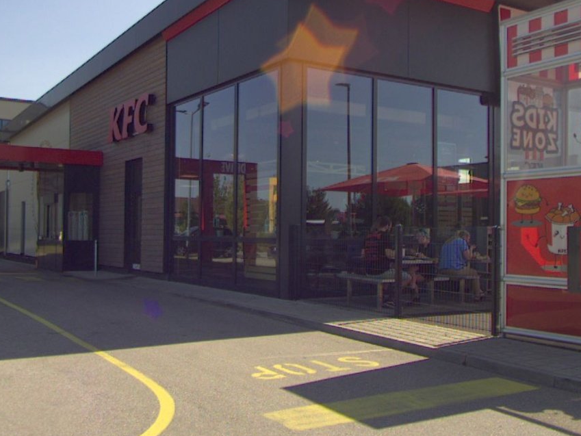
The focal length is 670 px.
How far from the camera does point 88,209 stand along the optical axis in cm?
1983

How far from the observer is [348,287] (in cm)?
1278

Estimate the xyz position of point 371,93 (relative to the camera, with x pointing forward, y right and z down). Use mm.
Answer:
(13245, 1528, -2316)

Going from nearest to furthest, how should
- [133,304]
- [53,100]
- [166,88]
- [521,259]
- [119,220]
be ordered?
[521,259] → [133,304] → [166,88] → [119,220] → [53,100]

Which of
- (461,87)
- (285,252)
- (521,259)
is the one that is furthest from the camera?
(461,87)

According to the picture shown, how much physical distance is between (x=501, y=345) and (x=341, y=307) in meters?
3.03

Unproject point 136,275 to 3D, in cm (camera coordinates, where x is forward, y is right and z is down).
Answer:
(1562, -366, 131)

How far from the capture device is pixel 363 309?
10.2 metres

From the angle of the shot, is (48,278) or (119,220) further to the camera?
(119,220)

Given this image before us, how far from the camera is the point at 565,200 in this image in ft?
25.8

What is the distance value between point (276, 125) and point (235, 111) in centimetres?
167

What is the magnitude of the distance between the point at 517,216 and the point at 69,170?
1436cm

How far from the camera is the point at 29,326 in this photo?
8.45 m

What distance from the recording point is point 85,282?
14.1 m

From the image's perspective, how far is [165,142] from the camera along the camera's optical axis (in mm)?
16005

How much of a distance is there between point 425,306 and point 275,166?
3.57m

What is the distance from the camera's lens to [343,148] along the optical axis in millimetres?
21560

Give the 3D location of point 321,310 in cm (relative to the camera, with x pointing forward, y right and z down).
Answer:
(978, 41, 127)

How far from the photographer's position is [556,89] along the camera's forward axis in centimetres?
919

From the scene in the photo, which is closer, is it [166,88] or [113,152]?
[166,88]

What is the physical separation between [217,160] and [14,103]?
28.4m

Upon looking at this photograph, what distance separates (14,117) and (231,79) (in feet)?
118

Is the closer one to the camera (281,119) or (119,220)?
(281,119)
